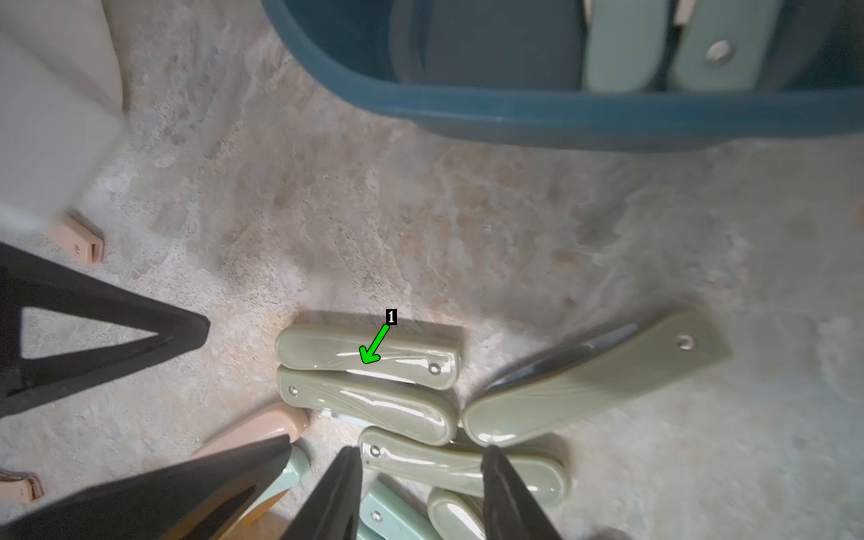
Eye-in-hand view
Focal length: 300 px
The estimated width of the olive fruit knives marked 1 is 0.022 meters.
